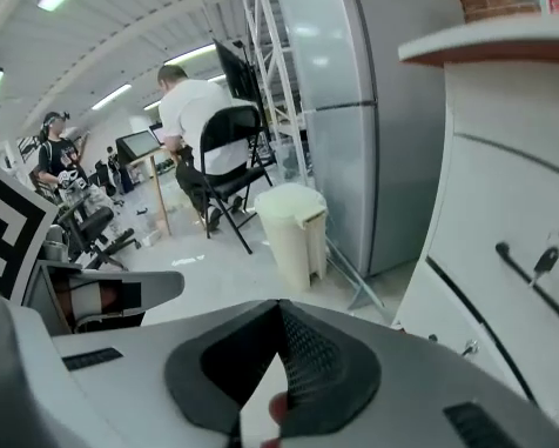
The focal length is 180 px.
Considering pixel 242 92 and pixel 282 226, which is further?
pixel 242 92

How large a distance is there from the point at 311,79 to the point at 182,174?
0.960 meters

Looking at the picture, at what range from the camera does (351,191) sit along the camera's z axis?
55.3 cm

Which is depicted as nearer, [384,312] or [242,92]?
[384,312]

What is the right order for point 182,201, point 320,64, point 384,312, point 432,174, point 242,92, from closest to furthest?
point 320,64, point 432,174, point 384,312, point 242,92, point 182,201

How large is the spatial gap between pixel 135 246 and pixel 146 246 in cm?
13.4

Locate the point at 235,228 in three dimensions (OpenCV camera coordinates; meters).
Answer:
(-0.250, 0.028, 0.992)

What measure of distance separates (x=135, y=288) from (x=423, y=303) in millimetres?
397

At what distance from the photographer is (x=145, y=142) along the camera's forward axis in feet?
3.747

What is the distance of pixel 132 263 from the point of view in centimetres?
124.7

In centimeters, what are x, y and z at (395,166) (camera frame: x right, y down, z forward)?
(33.7, -16.4, 44.7)

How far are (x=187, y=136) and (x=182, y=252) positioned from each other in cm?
81.6

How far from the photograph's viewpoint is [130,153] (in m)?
1.007

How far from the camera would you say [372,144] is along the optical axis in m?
0.403

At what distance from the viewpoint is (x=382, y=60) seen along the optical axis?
29.1 centimetres

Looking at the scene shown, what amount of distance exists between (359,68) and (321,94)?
0.236 m

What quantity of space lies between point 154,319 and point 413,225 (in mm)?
1301

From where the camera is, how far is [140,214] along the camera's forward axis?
154.6 centimetres

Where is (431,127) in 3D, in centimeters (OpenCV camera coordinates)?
(46.6, -28.7, 39.8)

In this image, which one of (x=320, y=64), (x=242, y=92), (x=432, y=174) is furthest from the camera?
(x=242, y=92)

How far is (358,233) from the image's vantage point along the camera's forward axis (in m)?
0.586

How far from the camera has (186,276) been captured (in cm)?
101.0
